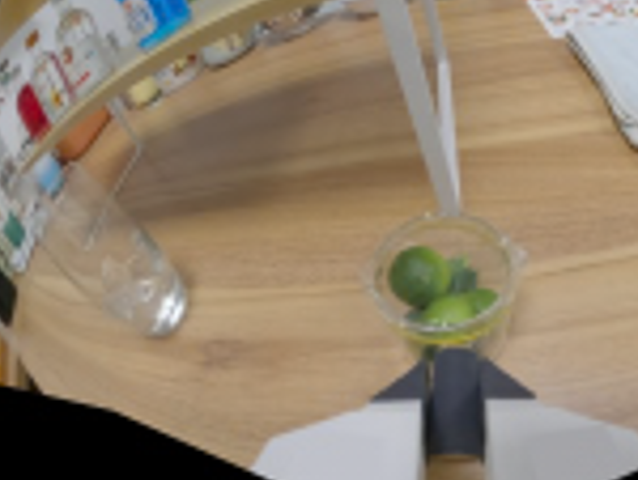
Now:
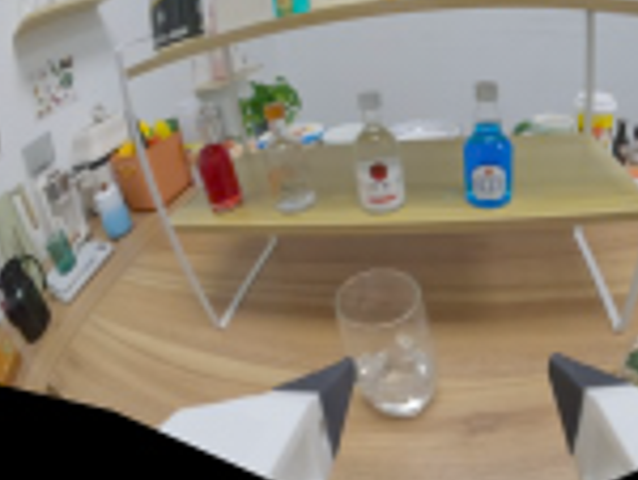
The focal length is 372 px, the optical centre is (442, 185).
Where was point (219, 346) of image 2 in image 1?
[81, 270]
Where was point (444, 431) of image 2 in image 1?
[185, 358]
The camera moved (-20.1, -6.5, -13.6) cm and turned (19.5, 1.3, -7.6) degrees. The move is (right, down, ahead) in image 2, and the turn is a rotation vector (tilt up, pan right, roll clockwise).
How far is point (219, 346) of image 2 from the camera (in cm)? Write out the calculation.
In image 1: (81, 270)
Lens distortion: too large to triangulate
Estimated depth ≈ 35.8 cm
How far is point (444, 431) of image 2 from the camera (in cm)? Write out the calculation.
In image 1: (185, 358)
Lens distortion: too large to triangulate
Estimated depth ≈ 27.4 cm
